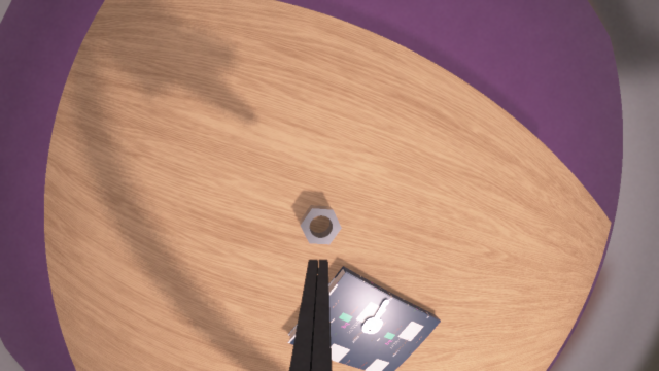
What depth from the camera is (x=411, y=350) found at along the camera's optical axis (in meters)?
0.29

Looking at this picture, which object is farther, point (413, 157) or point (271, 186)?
point (413, 157)

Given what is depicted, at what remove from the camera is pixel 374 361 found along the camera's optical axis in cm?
28.4

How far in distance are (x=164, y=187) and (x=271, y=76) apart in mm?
181

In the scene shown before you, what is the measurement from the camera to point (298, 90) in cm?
25.4

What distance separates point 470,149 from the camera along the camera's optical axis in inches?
11.60

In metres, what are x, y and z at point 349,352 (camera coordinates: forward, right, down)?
(0.276, 0.028, 0.232)

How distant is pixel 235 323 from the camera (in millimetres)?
266

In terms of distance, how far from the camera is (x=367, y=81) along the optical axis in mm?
265

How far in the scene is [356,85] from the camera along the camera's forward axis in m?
0.26

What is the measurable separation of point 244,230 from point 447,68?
49.31 inches

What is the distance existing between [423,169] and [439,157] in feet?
0.10

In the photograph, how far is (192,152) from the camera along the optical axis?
24.2 centimetres

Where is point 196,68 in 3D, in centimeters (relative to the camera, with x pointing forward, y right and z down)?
(23.2, -15.9, -13.9)

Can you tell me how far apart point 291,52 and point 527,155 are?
410 millimetres

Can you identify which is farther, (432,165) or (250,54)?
(432,165)

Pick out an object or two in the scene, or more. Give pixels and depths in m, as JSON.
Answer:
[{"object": "nut", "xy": [327, 232], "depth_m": 0.262}, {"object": "key", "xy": [375, 321], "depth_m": 0.272}, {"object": "book", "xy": [389, 337], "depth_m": 0.283}]
